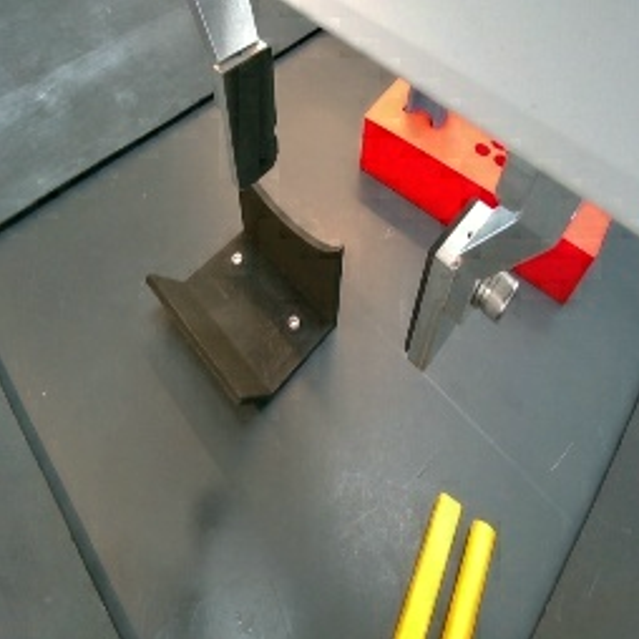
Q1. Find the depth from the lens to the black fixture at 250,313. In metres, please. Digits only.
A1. 0.34

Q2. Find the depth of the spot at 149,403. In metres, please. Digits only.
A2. 0.31

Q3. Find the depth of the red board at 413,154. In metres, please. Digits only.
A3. 0.38

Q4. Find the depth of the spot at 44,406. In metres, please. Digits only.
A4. 0.30

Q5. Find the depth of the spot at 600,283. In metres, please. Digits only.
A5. 0.38

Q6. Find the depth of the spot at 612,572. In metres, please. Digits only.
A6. 0.24

